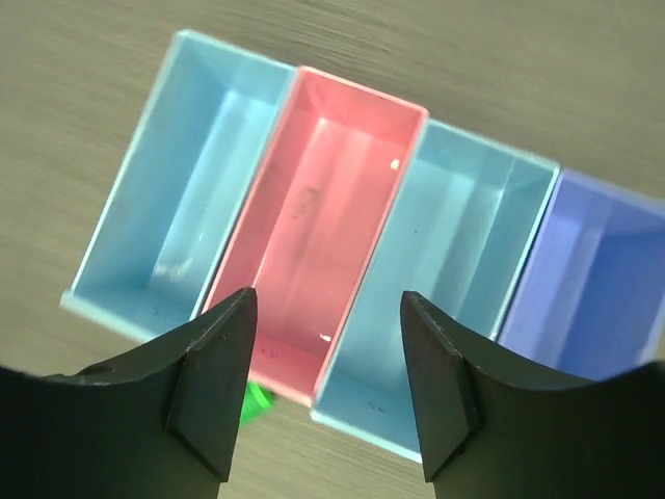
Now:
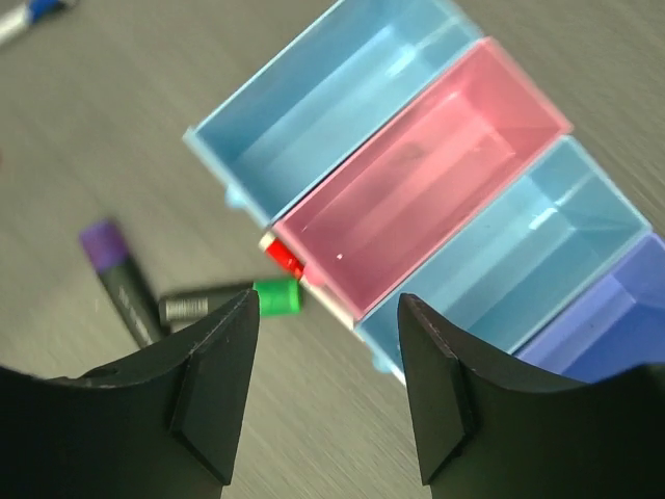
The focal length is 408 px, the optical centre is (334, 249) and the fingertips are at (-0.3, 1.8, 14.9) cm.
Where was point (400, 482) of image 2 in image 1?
out of view
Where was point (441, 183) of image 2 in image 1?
[352, 206]
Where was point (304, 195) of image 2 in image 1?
[212, 280]
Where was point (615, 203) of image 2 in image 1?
[520, 162]
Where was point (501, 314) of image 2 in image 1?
[477, 297]
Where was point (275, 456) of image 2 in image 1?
out of view
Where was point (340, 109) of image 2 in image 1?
[222, 185]
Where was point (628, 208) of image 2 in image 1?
[532, 163]
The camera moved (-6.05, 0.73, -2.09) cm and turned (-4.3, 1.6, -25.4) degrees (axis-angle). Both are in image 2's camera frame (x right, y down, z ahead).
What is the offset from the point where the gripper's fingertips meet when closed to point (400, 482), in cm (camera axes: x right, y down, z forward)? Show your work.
In image 1: out of view, so can't triangulate
Estimated depth ≈ 30.6 cm
Right of the camera ≈ 5.0 cm
Down from the camera ≈ 17.7 cm
Offset = (right, down, depth) - fingertips = (5.0, 17.7, 30.6) - (-0.3, 1.8, 14.9) = (5.3, 15.9, 15.7) cm
Between the fingers? no
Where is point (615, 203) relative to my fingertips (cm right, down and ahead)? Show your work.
In image 1: (520, 162)
Lens distortion: small
Without the rotation = (520, 162) rotated by (4.3, -1.6, 25.4) degrees = (534, 218)
Shift in x = 534 - 615 = -81 px
Pixels from centre = 534 - 334 = 200 px
Depth = (focal length × move right - pixels from centre × move ahead) / shift = (408 × (-6.05) - 200 × (-2.09)) / (-81) = (-2468.4 - (-418)) / (-81) = -2050.4 / (-81) = 25.3 cm
Right of the camera ≈ 17.7 cm
Down from the camera ≈ -2.9 cm
Offset = (right, down, depth) - fingertips = (17.7, -2.9, 25.3) - (-0.3, 1.8, 14.9) = (18.0, -4.7, 10.4) cm
Between the fingers? no
